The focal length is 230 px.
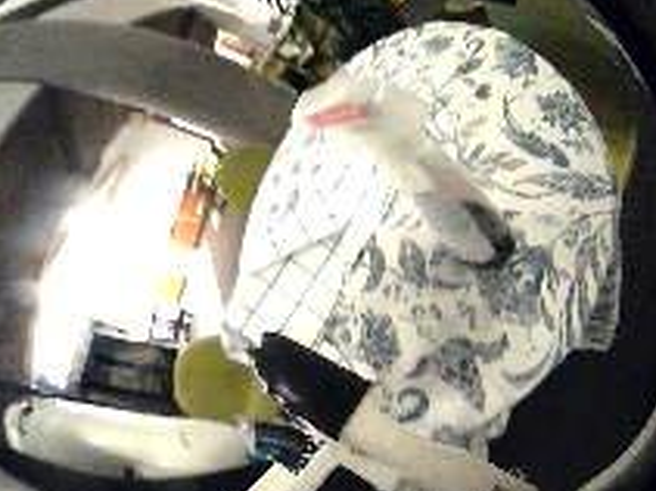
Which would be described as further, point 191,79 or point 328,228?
point 191,79

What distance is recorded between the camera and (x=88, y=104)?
1162 mm

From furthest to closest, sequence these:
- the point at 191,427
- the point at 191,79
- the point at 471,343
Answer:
1. the point at 191,79
2. the point at 471,343
3. the point at 191,427

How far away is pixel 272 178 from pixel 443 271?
703 mm

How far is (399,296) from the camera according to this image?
0.319 meters

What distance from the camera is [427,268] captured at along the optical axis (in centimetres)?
30.4

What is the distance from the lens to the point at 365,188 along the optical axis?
1.462ft

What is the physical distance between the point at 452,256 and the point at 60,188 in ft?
8.599

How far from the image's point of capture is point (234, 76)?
4.799 ft

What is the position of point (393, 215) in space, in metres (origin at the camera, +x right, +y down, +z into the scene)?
(0.103, -0.047, 0.379)

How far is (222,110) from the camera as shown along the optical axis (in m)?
1.492

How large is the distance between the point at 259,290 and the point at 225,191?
119.8 centimetres

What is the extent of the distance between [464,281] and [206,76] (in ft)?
6.249

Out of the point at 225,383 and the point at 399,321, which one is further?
the point at 225,383

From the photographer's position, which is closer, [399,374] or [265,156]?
[399,374]

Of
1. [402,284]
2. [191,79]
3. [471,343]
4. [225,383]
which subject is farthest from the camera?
[191,79]

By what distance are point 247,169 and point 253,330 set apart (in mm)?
1232

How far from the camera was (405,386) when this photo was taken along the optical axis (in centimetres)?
25.9

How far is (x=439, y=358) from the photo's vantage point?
0.247 metres

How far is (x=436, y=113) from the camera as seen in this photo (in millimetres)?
368

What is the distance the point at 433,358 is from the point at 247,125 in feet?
6.094

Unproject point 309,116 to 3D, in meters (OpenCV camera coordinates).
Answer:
(-0.008, -0.079, 0.138)

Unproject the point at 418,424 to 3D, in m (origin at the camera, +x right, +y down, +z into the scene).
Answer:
(0.117, 0.196, 0.225)
